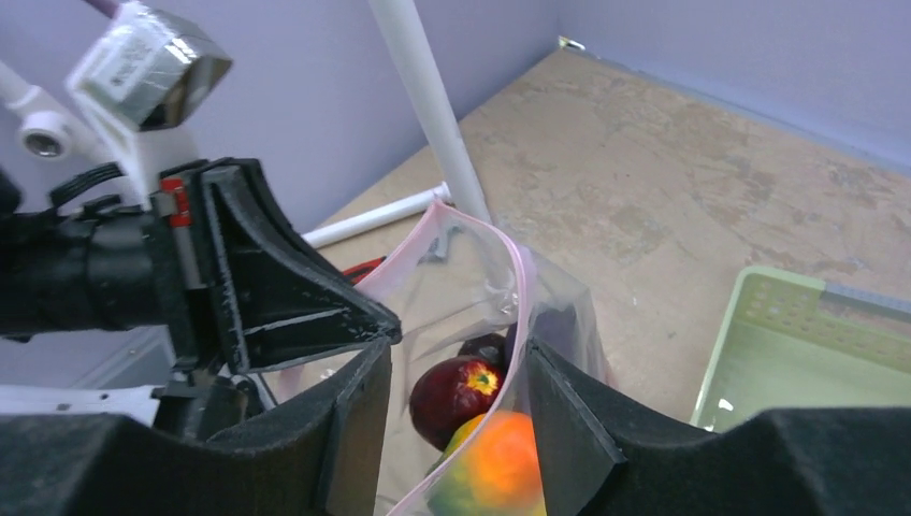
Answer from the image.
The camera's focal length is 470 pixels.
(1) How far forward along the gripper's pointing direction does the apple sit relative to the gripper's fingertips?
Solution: 7 centimeters
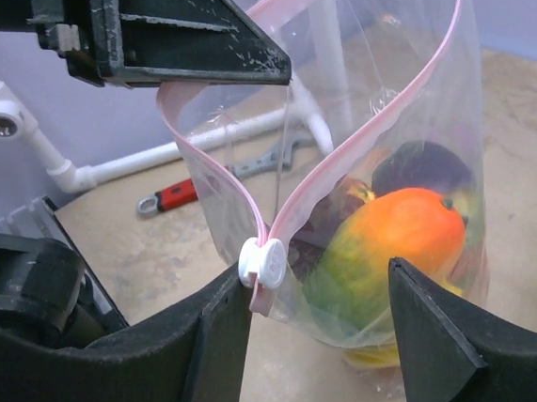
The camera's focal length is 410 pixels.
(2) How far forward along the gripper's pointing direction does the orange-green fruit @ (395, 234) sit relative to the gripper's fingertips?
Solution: 5 centimeters
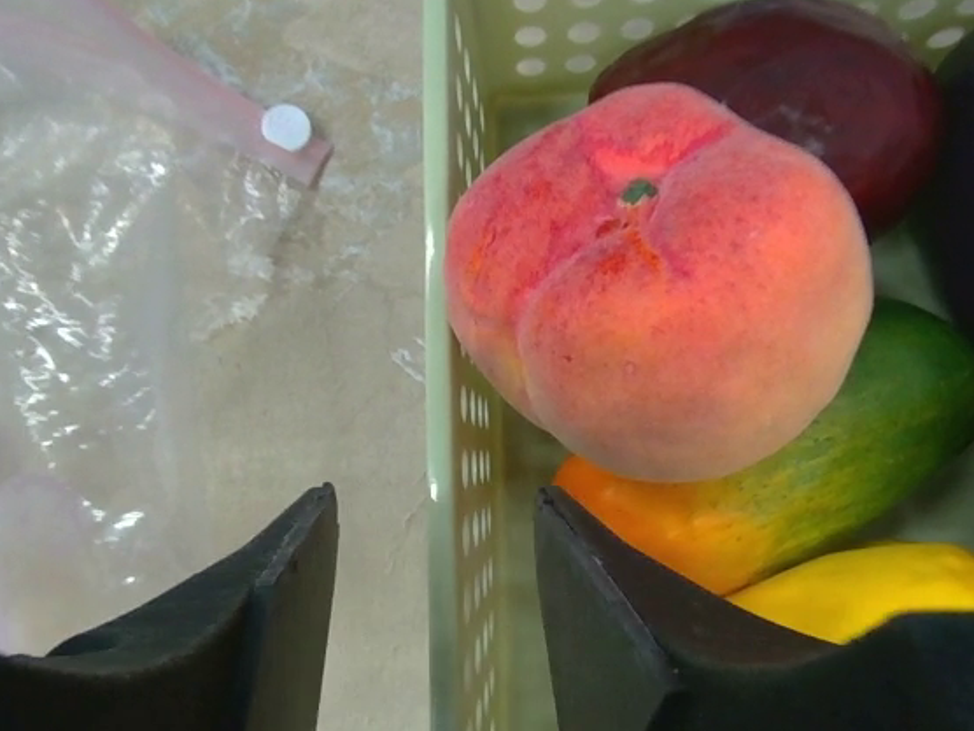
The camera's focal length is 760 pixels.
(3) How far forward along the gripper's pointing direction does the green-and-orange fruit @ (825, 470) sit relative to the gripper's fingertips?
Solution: 2 centimeters
